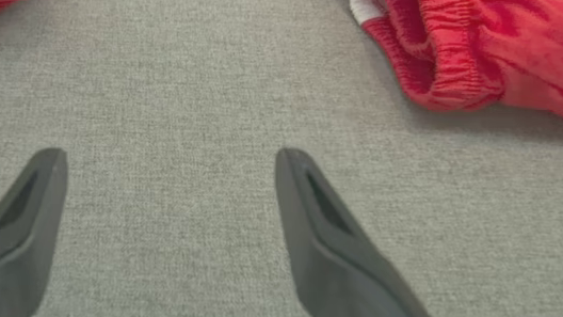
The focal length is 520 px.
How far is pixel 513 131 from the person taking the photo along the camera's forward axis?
254 mm

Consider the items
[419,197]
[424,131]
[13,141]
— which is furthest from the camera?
[424,131]

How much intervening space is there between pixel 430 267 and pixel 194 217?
0.09 metres

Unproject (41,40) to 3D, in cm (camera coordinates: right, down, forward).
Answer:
(-11.2, -5.6, 22.7)

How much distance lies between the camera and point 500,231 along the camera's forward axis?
8.73 inches

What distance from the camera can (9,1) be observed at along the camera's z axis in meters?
0.22

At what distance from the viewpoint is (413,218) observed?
0.21 meters

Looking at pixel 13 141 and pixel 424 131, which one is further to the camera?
pixel 424 131

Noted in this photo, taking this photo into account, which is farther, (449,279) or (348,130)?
(348,130)

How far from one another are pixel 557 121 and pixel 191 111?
0.537ft

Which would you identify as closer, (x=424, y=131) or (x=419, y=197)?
(x=419, y=197)

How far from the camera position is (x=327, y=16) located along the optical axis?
0.28 metres

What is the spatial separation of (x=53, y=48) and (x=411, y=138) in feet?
0.54

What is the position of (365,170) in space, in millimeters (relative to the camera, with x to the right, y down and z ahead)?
(32, 4, 223)

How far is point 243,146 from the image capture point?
0.708ft

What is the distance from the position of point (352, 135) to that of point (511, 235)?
6.9 cm

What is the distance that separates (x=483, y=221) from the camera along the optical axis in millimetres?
223

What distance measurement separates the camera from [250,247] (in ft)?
0.63

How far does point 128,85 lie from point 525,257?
0.17m

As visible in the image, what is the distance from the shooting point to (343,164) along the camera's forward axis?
0.22 metres

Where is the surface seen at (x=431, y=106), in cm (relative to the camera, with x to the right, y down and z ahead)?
(6.0, -2.2, 23.5)

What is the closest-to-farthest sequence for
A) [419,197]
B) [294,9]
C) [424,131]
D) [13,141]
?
[13,141]
[419,197]
[424,131]
[294,9]

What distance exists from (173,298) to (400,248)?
3.37 inches
